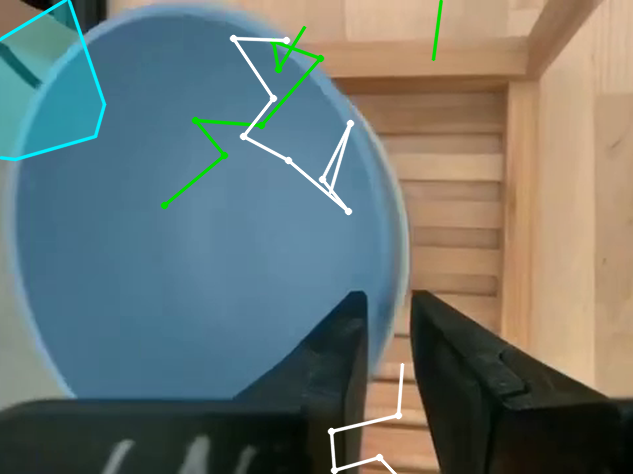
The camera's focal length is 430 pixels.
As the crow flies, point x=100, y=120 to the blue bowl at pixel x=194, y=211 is 50 millimetres.
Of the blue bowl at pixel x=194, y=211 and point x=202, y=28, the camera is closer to point x=202, y=28.
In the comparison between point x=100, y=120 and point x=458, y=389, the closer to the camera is point x=458, y=389.
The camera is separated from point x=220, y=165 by 183 millimetres.
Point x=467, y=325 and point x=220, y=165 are 132 millimetres apart.
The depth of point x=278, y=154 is 174 millimetres.
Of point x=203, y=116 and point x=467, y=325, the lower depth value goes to point x=467, y=325.
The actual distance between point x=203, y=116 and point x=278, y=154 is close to 32 millimetres.
